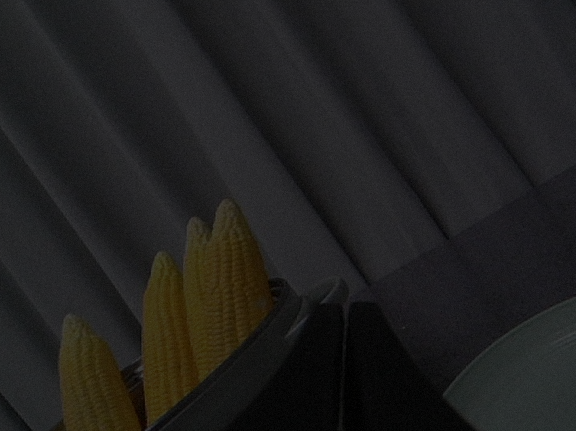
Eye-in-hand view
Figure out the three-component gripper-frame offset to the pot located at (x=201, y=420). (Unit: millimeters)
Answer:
left by 70, down by 137, forward by 137
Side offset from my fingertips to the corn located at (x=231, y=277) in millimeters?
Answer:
left by 72
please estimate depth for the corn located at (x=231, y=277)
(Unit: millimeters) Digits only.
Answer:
391
